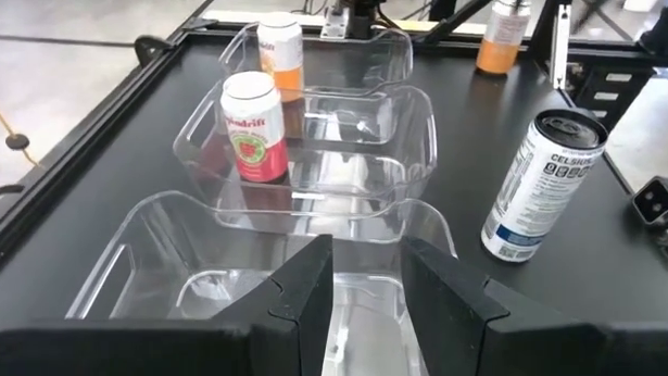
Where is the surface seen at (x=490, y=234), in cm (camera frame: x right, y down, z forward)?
(16.6, 4.9, 36.9)

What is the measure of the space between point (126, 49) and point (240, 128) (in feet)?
10.825

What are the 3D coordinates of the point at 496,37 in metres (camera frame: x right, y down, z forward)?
(0.299, -0.276, 0.640)

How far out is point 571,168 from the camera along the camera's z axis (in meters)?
0.274

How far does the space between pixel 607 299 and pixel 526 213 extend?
140 millimetres

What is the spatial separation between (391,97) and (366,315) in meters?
0.282

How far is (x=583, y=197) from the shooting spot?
45.2 cm

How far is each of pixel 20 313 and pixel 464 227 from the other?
1.527ft

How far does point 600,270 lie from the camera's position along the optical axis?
0.374 metres

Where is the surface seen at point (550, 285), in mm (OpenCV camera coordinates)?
(226, 102, 361)

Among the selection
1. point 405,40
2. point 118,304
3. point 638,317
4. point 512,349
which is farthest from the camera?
point 405,40

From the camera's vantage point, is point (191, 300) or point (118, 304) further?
point (191, 300)

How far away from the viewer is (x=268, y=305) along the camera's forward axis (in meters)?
0.063

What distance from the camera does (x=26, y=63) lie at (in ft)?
9.170

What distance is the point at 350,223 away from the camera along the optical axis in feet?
1.368

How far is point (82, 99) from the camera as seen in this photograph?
2.444 m

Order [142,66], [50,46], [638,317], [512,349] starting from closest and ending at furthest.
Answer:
[512,349], [638,317], [142,66], [50,46]

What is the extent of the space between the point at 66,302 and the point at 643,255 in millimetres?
612

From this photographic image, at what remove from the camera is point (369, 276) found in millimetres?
367

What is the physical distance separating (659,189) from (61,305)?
25.77 inches

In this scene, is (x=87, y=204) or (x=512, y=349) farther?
(x=87, y=204)

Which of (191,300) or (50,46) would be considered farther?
(50,46)

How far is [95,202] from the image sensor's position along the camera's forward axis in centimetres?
43.5
